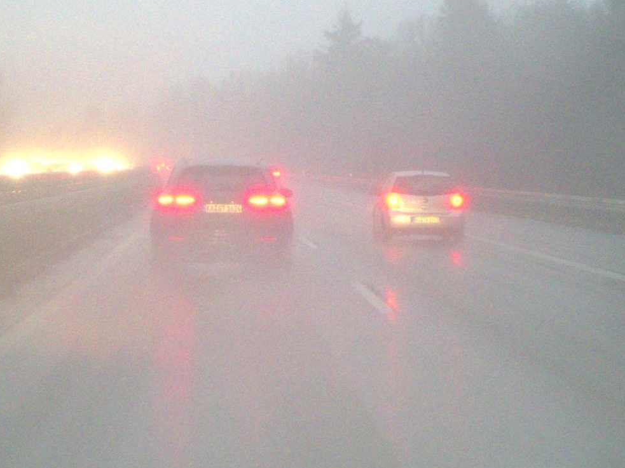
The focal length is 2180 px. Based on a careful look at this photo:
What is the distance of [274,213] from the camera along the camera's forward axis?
88.5 feet

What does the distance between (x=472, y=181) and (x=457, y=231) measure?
0.98 metres

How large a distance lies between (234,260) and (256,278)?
14.0 inches

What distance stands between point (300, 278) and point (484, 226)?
48.8 ft

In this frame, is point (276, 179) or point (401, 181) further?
point (401, 181)

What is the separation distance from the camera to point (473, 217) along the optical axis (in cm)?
4153

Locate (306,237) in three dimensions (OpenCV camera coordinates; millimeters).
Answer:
(-74, 42, 27073)

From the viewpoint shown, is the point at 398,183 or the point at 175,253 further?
the point at 398,183

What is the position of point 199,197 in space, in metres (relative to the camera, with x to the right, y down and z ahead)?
(-1.40, -0.45, 26.97)

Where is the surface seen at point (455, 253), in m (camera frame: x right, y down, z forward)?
(2.72, 0.35, 41.44)

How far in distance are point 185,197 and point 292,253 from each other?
1501 mm

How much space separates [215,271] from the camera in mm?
26985

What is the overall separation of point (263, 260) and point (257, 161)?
48.1 inches

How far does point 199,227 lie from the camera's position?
88.4ft

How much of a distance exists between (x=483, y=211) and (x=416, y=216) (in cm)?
130

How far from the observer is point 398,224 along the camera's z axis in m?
41.4

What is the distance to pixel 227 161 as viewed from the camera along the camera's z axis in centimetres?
2703

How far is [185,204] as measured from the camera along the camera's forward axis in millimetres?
27108

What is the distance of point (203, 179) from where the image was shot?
26892 mm

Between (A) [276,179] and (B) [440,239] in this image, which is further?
(B) [440,239]

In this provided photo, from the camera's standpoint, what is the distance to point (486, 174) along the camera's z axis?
41.6m
